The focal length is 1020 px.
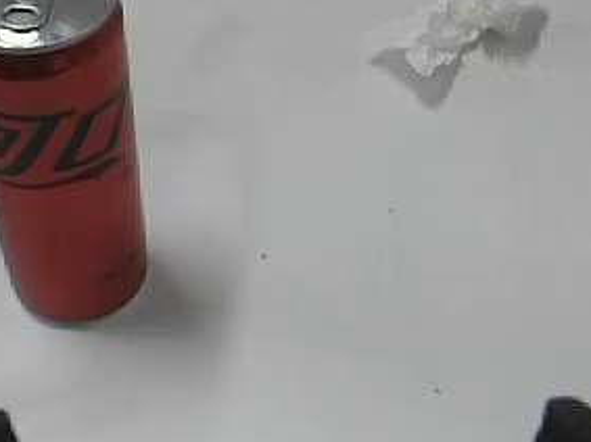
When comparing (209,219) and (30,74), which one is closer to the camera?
(30,74)

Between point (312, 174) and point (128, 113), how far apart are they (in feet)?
0.431

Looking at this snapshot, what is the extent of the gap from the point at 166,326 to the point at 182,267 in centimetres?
2.9

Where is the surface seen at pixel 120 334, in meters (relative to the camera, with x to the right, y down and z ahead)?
(-0.068, 0.044, 0.394)

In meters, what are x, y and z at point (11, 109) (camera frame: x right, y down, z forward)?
(-0.084, -0.033, 0.306)

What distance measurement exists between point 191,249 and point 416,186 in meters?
0.103

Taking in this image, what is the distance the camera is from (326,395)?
1.244 feet

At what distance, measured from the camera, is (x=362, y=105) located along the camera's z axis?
48.2cm

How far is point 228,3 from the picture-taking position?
1.732 feet

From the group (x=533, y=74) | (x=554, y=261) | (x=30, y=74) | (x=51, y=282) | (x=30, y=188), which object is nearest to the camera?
(x=30, y=74)

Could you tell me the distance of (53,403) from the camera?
1.225ft

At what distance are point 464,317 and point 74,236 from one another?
0.155 meters

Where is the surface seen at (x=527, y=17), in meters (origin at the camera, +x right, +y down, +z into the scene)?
(0.117, -0.102, 0.526)

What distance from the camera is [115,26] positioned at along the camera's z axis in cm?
30.7

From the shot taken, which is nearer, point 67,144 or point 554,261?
point 67,144

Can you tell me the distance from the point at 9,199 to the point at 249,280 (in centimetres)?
11.0

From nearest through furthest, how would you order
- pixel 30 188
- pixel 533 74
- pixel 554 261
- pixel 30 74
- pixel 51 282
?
1. pixel 30 74
2. pixel 30 188
3. pixel 51 282
4. pixel 554 261
5. pixel 533 74

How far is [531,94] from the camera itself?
489mm

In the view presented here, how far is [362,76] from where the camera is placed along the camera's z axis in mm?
495

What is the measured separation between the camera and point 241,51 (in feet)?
1.655

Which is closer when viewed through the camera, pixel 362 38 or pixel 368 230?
pixel 368 230

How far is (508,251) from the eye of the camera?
42.7 centimetres
